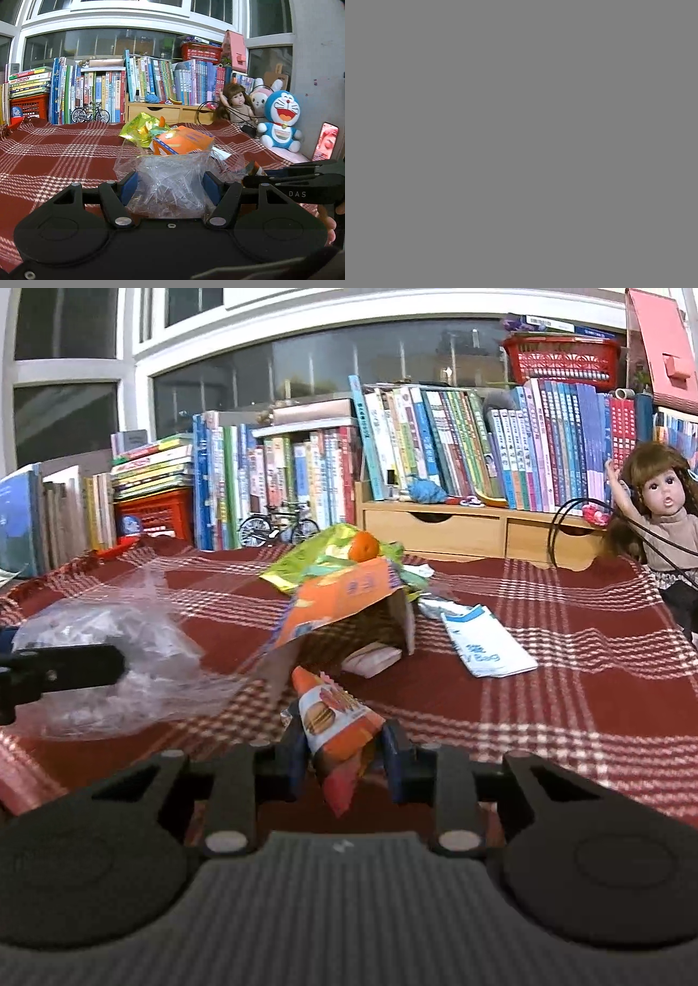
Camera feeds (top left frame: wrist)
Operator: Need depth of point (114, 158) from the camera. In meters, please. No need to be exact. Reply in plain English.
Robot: From the lens, point (114, 158) is about 0.36 m away.
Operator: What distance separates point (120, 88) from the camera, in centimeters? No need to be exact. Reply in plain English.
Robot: Point (120, 88) has a depth from the camera of 64 cm.
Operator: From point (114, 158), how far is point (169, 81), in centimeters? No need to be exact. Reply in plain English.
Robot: distance from point (114, 158) to point (169, 81) is roughly 51 cm
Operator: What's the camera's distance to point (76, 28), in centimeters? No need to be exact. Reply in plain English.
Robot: Along the camera's viewing axis, point (76, 28) is 64 cm out.
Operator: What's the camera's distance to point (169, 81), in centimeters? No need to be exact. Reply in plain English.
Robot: The estimated depth of point (169, 81) from the camera is 74 cm.
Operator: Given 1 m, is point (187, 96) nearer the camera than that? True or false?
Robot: true
